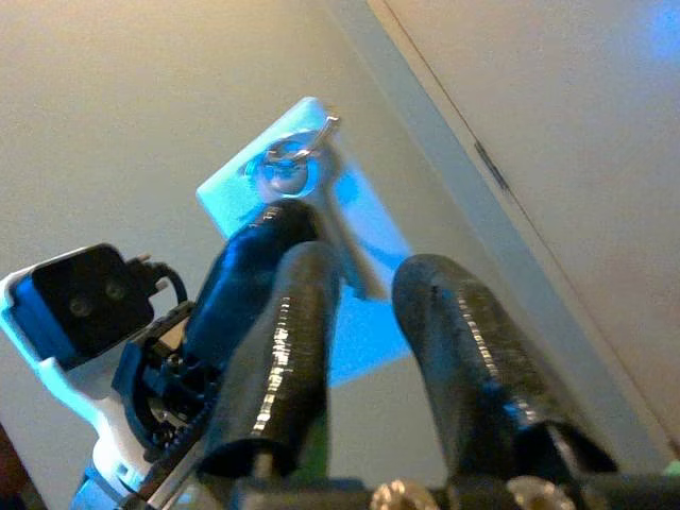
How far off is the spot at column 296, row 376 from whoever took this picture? I'd estimate 0.062m.
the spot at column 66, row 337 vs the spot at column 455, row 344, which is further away I think the spot at column 66, row 337.
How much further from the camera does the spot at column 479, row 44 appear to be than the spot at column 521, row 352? Estimated 0.768m.
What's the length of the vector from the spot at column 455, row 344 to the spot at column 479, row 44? Best guess: 0.906m.
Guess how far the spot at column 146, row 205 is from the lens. Around 0.664m.
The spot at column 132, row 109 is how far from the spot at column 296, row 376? roughly 0.761m
